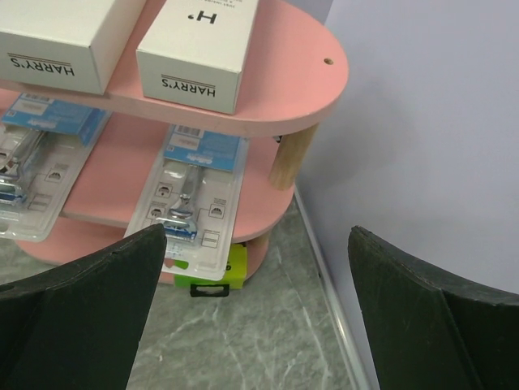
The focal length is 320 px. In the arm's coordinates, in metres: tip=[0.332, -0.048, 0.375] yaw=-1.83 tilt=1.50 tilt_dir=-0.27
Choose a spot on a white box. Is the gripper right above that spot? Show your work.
White box: at (191, 52)
Where the gripper would land: (216, 357)
Offset right in the image ~ -0.041 m
Offset up in the image ~ 0.092 m
Image right, in the arm's axes = (cos(yaw), sin(yaw)) = (cos(-1.83), sin(-1.83)) = (-0.256, -0.967)
Image up, in the arm's axes = (-sin(yaw), cos(yaw)) = (0.967, -0.256)
Move = offset right * image right + offset up * image up = -0.041 * (-0.256, -0.967) + 0.092 * (0.967, -0.256) = (0.099, 0.016) m
New position = tip + move = (0.332, -0.048) + (0.099, 0.016) = (0.431, -0.032) m
Length of the move = sqrt(0.099**2 + 0.016**2) = 0.100 m
Lined up (within 0.02 m)? 0.100 >= 0.02, so no
